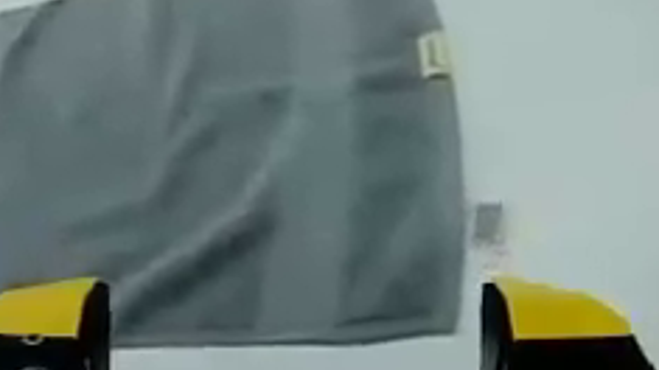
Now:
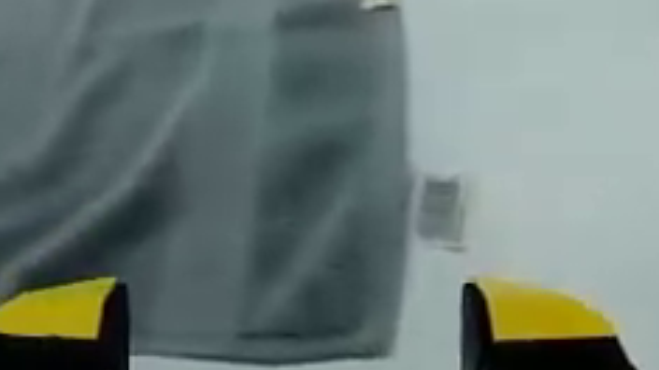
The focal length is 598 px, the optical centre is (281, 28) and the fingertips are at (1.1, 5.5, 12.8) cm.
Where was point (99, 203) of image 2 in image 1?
[206, 229]
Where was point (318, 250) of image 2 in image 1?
[397, 259]
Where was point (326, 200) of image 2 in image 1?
[401, 222]
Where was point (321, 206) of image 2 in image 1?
[397, 226]
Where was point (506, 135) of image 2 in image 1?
[541, 173]
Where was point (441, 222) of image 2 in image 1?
[490, 234]
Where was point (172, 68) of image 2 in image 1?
[264, 122]
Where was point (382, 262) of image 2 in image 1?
[448, 265]
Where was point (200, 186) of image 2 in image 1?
[296, 215]
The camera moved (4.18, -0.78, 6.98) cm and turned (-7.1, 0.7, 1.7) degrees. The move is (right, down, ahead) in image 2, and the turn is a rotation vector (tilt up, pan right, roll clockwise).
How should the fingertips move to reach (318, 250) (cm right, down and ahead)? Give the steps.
Same point in image 1: (397, 259)
Lens distortion: too large to triangulate
Depth by eye ≈ 21.4 cm
Right of the camera ≈ 1.4 cm
Down from the camera ≈ 8.4 cm
Offset = (right, down, depth) - fingertips = (1.4, 8.4, 21.4) - (1.1, 5.5, 12.8) = (0.3, 2.9, 8.6) cm
Would closing now pinch that exact spot? no
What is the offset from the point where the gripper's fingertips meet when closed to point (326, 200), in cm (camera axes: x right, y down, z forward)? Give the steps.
Same point in image 1: (401, 222)
Lens distortion: too large to triangulate
Depth by eye ≈ 22.8 cm
Right of the camera ≈ 1.8 cm
Down from the camera ≈ 6.8 cm
Offset = (right, down, depth) - fingertips = (1.8, 6.8, 22.8) - (1.1, 5.5, 12.8) = (0.7, 1.3, 10.0) cm
Would closing now pinch that exact spot? no
